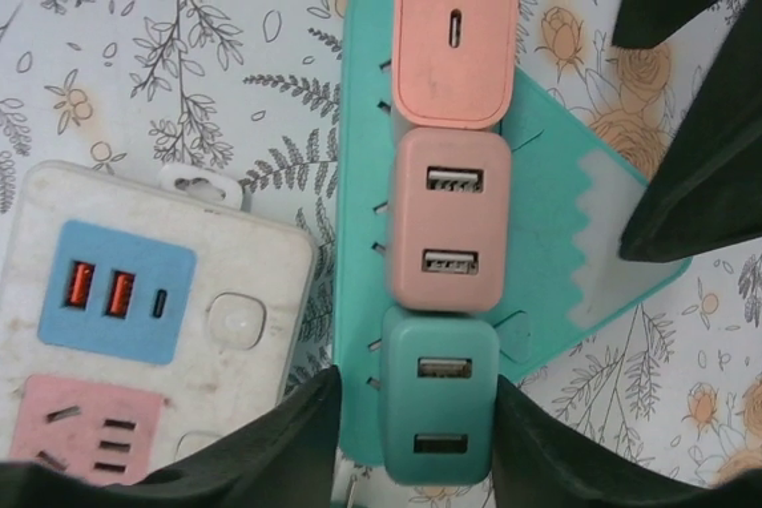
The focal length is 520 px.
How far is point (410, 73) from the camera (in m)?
0.113
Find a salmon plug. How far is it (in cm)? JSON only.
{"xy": [452, 60], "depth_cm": 11.4}
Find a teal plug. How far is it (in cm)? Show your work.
Position in the image: (442, 399)
Endpoints: (431, 484), (441, 317)
Apparent size = sqrt((441 - 431)**2 + (484 - 317)**2) = 167 px
True size ~ 4.0 cm
Distance from the camera = focal length * true size / apparent size = 520 * 4.0 / 167 = 12.5 cm
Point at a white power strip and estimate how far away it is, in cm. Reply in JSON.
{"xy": [255, 266], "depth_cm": 15.1}
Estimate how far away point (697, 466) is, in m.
0.247
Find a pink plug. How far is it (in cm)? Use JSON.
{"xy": [448, 220], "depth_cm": 11.5}
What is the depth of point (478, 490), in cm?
21.4
